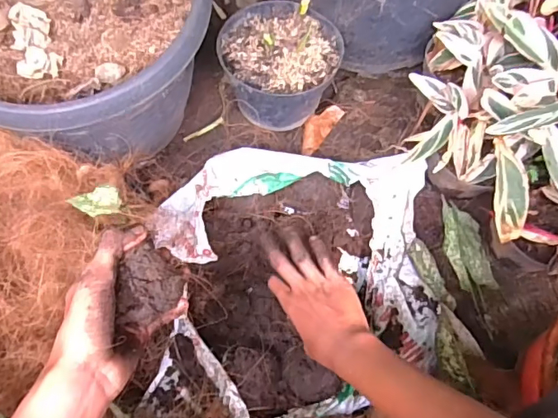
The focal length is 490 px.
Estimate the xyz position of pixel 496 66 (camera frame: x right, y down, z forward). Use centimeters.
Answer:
(27.6, -18.1, 63.0)

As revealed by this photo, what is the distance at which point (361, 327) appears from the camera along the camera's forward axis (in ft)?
1.666

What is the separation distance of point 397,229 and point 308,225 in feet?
0.394

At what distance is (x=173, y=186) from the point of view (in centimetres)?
73.7

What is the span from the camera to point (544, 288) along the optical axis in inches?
27.14

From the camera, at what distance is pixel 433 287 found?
2.197 feet

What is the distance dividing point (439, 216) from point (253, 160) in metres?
0.282

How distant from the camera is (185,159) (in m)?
0.755

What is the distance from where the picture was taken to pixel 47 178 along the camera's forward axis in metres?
0.568

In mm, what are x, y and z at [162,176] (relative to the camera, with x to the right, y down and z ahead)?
(-174, -48, 731)

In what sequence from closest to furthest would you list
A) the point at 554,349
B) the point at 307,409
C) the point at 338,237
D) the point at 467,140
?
the point at 554,349, the point at 307,409, the point at 467,140, the point at 338,237

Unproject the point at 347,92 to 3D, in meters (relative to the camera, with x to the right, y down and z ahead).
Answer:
(0.111, -0.190, 0.804)

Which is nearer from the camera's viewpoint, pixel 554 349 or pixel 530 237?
pixel 554 349

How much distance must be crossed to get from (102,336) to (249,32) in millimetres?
506

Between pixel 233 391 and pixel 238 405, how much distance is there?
16 millimetres

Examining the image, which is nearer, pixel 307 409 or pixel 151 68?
pixel 151 68

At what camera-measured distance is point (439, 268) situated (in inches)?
27.72

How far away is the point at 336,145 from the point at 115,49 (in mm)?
347

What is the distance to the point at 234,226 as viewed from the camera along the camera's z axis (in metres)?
0.662

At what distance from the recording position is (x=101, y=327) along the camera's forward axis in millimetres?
350

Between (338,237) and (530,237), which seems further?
(338,237)

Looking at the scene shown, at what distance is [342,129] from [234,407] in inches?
17.05

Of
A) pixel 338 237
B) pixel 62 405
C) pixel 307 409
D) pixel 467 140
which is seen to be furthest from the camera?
pixel 338 237
